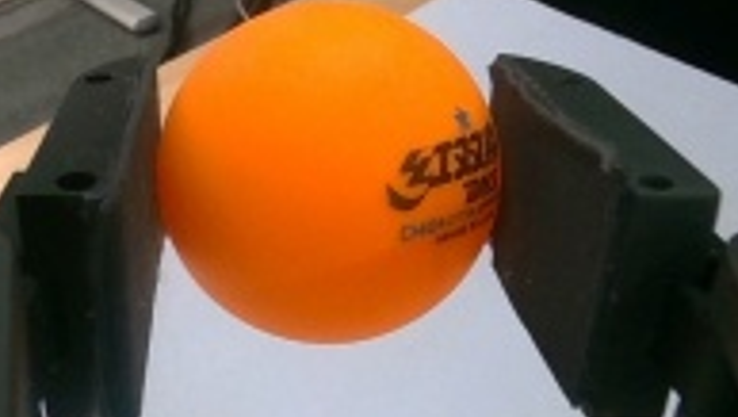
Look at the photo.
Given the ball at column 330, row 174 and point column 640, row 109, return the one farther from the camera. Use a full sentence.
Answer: For the ball at column 330, row 174 versus point column 640, row 109, the deeper object is point column 640, row 109.
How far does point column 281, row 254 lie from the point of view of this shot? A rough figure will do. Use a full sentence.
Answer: In camera coordinates, point column 281, row 254 has a depth of 10 cm.
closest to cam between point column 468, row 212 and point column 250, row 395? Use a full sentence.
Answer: Looking at point column 468, row 212 and point column 250, row 395, what sits nearer the lens is point column 468, row 212.
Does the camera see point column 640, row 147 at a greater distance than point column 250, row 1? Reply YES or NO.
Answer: NO.
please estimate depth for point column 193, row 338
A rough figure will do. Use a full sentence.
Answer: Relative to the camera, point column 193, row 338 sits at a depth of 38 cm.
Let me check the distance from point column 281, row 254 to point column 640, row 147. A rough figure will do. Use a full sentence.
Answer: As the crow flies, point column 281, row 254 to point column 640, row 147 is 4 cm.
